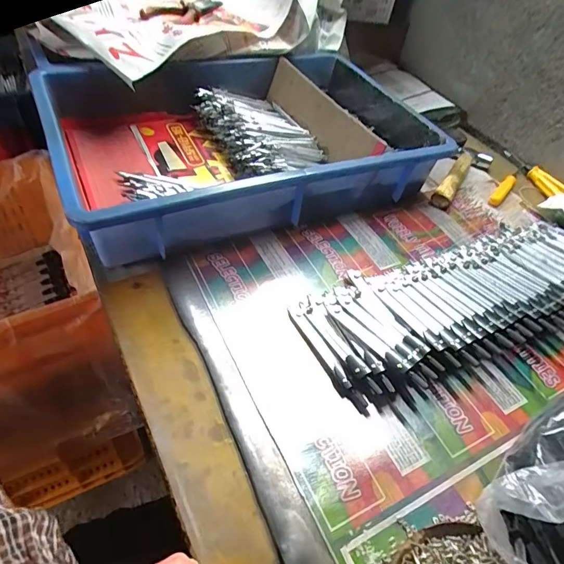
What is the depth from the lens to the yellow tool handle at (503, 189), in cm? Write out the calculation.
Opposite edges: (514, 175), (491, 206)
Physical span across the view ≈ 5.3 cm
Span in the image = √((514 - 491)² + (206 - 175)²) = 39 px
Focal length ≈ 410 px
Depth = focal length · physical span / span in the image = 410 · 5.3 / 39 = 55.7 cm
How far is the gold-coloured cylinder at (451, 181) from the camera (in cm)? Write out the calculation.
Opposite edges: (466, 151), (436, 207)
Physical span across the view ≈ 8.8 cm
Span in the image = √((466 - 436)² + (207 - 151)²) = 64 px
Depth = focal length · physical span / span in the image = 410 · 8.8 / 64 = 56.4 cm
